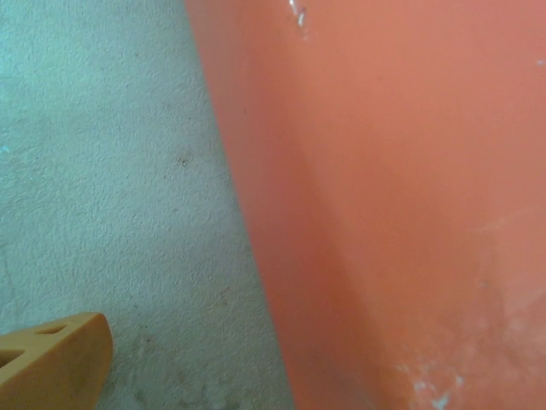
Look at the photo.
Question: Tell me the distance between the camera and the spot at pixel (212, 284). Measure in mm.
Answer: 107 mm

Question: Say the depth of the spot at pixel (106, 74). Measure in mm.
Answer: 114 mm

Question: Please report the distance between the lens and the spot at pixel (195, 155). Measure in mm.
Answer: 114 mm

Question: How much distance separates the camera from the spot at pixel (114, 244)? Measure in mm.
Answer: 105 mm

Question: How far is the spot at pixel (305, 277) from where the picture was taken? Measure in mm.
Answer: 93 mm

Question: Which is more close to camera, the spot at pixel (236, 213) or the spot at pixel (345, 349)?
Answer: the spot at pixel (345, 349)

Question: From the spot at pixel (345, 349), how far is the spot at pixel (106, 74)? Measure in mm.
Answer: 118 mm

